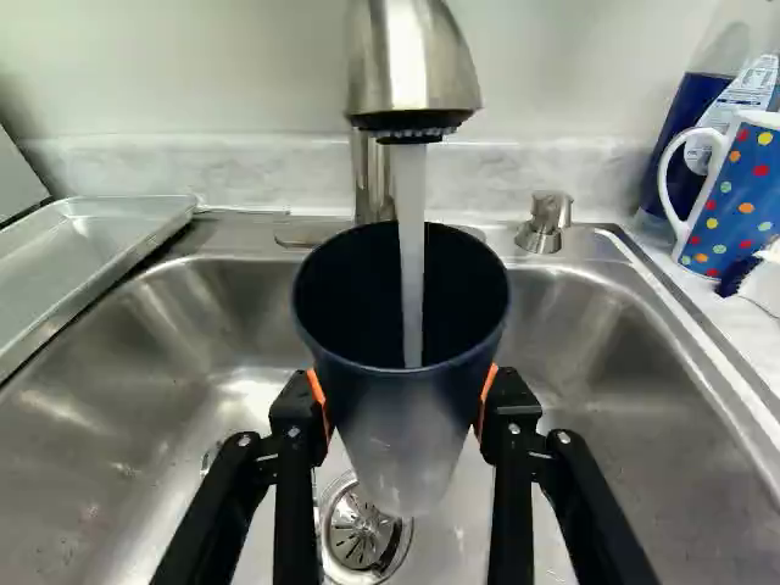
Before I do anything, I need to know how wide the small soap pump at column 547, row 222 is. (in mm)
40 millimeters.
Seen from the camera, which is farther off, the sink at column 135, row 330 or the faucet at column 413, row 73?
The sink.
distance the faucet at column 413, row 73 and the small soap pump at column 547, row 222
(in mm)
281 millimeters.
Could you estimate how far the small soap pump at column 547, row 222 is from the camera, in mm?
322 millimeters.
